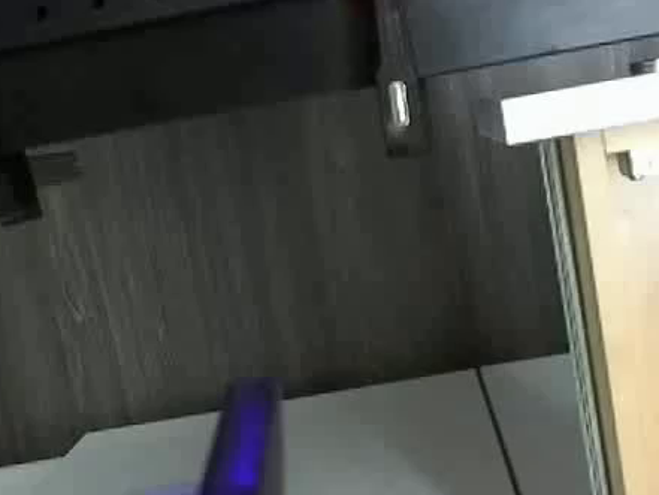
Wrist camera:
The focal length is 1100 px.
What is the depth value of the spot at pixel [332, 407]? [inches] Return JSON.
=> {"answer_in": 46.5}
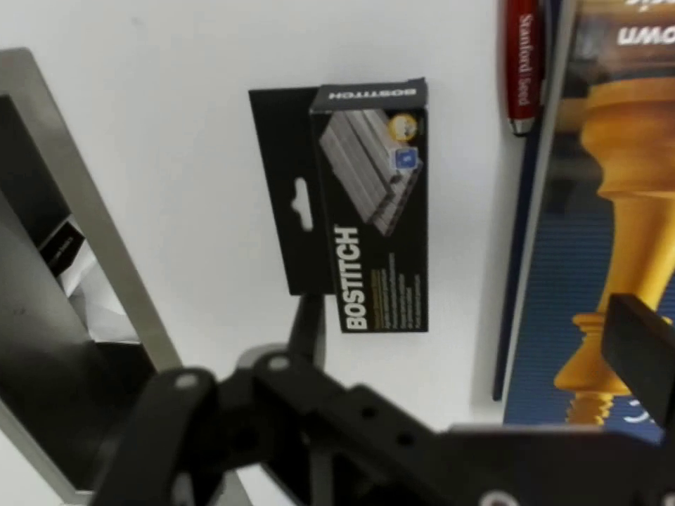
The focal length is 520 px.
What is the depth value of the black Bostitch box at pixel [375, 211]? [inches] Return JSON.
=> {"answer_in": 7.2}
